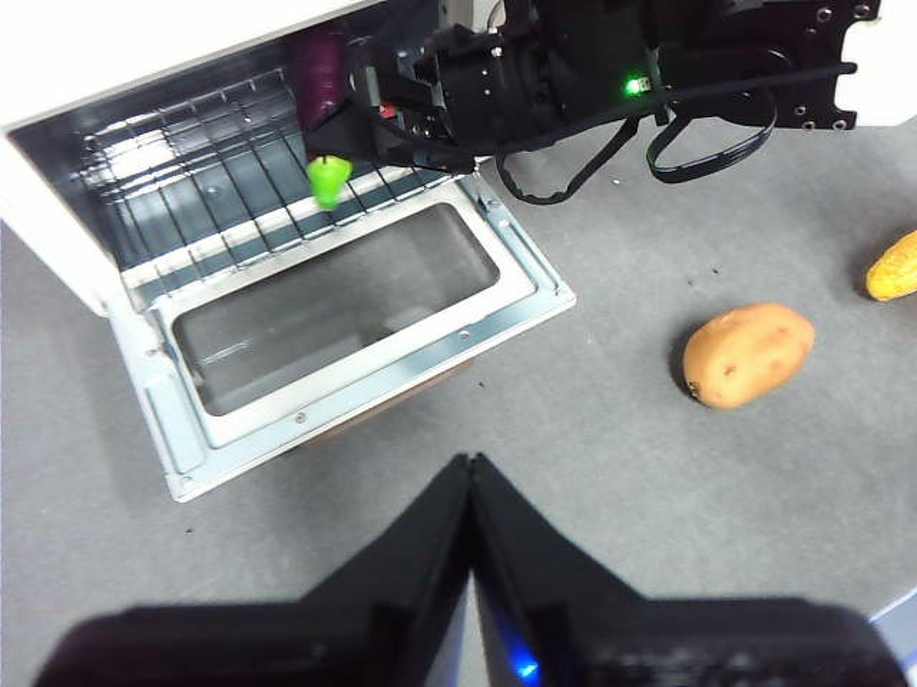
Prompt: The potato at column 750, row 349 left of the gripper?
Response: No.

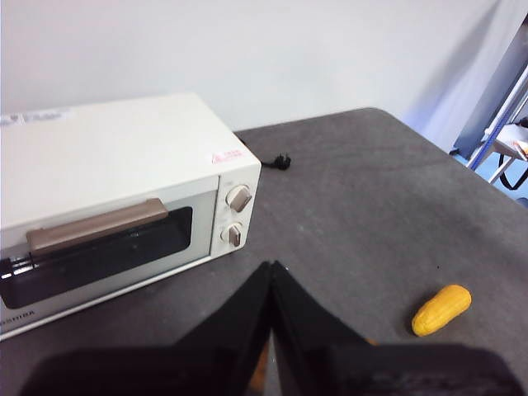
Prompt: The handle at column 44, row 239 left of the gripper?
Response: Yes.

